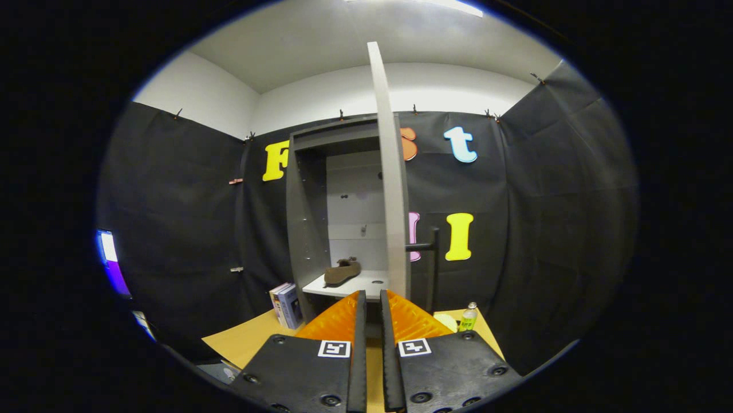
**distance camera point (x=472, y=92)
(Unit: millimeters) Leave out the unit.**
893

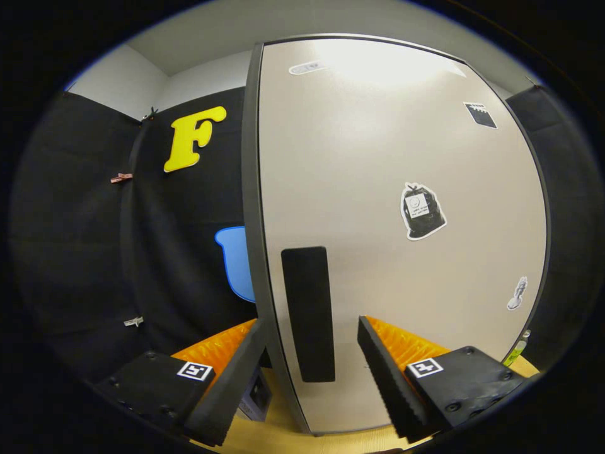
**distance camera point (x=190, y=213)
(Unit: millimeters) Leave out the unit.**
678

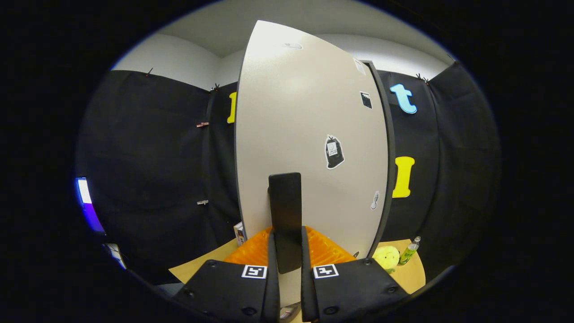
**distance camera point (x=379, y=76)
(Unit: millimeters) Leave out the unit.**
259

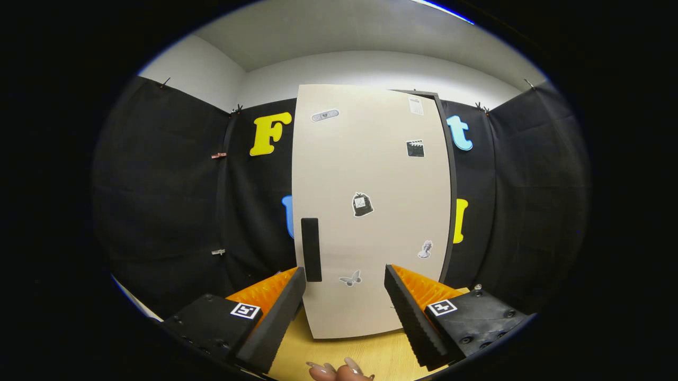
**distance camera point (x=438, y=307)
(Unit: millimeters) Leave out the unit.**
64

